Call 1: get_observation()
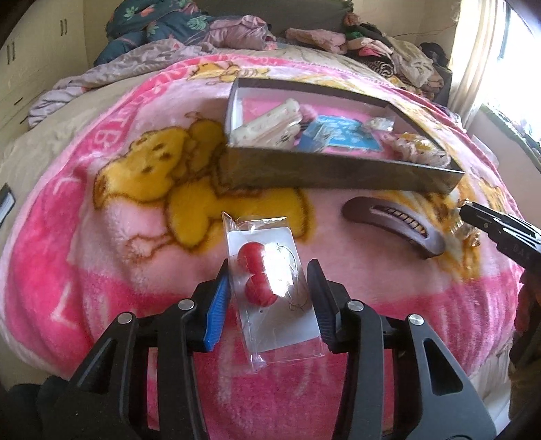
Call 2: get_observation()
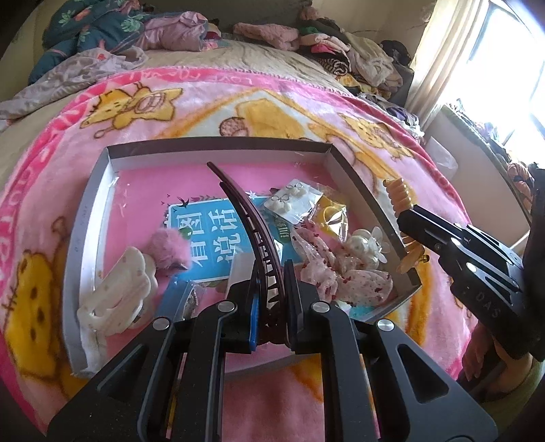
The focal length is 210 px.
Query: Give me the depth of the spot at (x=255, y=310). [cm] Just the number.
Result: 8.1
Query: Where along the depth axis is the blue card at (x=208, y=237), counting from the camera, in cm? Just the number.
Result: 18.2
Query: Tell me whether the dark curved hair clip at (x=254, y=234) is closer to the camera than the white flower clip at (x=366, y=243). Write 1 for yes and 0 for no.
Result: 1
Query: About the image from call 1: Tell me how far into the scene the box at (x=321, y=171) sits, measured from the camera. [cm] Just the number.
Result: 16.8
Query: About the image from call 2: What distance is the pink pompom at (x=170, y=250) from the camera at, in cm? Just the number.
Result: 13.4
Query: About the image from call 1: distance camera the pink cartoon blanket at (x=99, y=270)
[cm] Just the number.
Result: 11.4
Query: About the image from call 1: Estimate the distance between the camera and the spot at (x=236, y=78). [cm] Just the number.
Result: 27.5
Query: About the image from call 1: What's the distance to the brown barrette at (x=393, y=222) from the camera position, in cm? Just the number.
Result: 15.4
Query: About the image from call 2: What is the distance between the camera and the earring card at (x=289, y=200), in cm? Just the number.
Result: 21.7
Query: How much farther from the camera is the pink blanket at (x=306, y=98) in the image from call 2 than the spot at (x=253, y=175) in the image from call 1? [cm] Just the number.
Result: 33.4
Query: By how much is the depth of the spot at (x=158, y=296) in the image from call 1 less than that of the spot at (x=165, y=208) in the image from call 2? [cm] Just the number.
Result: 7.7
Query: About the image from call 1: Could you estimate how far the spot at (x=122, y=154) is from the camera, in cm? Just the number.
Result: 20.4
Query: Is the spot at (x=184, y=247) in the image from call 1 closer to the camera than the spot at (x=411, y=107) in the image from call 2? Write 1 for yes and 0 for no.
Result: 1
